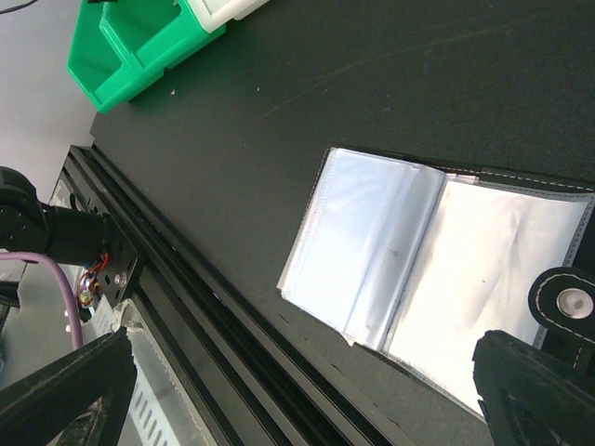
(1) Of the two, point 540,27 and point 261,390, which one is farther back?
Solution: point 261,390
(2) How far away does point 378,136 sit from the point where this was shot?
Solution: around 21.4 centimeters
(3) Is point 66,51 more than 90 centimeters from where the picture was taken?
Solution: no
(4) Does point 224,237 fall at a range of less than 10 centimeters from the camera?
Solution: no
